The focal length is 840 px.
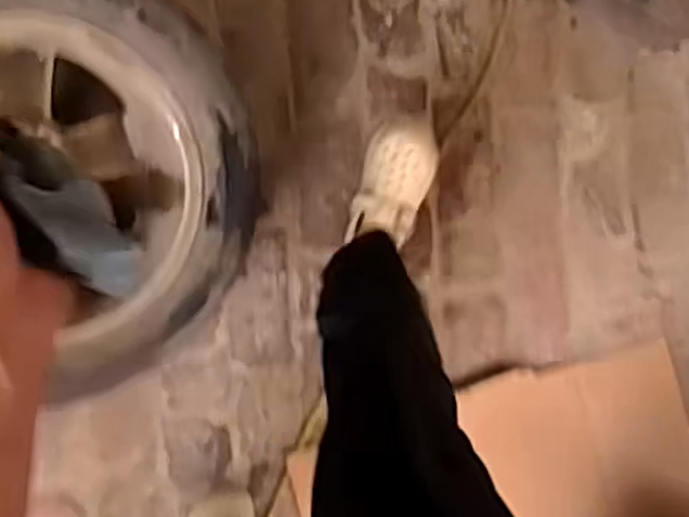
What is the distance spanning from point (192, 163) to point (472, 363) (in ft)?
1.890

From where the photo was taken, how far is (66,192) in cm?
42.3

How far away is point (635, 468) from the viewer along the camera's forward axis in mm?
1424

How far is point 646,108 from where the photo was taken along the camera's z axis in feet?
4.658

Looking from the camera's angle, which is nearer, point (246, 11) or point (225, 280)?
point (225, 280)

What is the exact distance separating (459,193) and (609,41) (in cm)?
35.5

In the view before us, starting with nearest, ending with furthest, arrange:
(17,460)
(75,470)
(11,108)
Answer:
1. (17,460)
2. (11,108)
3. (75,470)

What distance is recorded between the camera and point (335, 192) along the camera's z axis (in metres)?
1.378

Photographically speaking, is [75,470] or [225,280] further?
[75,470]

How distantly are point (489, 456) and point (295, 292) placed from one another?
16.77 inches

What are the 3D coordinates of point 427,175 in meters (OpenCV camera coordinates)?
(0.126, -0.123, 1.248)

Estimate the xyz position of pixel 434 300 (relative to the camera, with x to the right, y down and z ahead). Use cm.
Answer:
(15.4, 7.1, 139.9)

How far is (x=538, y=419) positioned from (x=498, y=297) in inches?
8.62

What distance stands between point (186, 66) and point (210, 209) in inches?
7.62

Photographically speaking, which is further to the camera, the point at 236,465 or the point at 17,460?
the point at 236,465

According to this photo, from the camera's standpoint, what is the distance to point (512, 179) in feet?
4.636

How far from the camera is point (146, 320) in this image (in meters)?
1.159

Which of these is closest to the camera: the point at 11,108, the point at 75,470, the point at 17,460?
the point at 17,460

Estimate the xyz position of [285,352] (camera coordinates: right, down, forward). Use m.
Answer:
(-0.094, 0.155, 1.379)

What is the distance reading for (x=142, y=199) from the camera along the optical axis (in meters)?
1.256

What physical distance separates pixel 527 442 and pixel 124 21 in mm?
906

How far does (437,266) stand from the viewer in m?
1.397

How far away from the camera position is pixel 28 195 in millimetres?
411
